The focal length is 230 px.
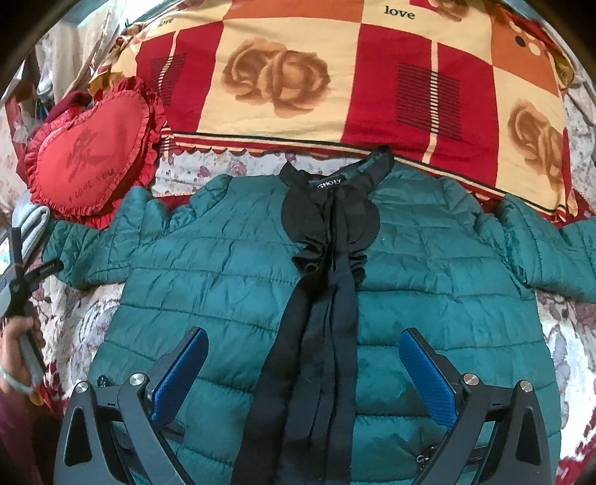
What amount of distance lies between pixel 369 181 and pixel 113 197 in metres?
0.52

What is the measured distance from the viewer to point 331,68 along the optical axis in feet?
0.90

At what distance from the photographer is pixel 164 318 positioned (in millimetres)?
172

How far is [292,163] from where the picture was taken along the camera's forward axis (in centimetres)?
35.1

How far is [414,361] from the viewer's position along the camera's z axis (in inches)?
3.46

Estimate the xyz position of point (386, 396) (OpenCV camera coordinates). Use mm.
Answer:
(52, 81, 117)

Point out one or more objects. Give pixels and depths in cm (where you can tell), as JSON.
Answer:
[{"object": "patchwork pillow", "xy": [298, 75], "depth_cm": 28.9}, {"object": "black collar", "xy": [335, 178], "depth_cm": 31.6}, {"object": "floral bedspread", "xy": [569, 359]}, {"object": "black ribbon", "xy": [321, 335], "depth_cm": 14.9}]

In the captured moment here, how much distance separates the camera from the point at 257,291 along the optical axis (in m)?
0.18

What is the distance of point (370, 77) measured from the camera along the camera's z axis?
10.52 inches

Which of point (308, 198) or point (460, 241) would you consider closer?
point (460, 241)

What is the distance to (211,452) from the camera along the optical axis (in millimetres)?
99

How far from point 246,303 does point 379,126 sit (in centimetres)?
31.1

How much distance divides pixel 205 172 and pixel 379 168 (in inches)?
12.20

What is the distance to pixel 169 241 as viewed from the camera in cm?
23.9

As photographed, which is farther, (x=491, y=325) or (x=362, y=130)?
(x=362, y=130)

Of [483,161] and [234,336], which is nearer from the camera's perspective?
[234,336]

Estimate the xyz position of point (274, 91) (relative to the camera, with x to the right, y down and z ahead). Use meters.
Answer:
(-0.044, -0.291, 0.307)

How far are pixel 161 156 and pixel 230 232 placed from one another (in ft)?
1.07
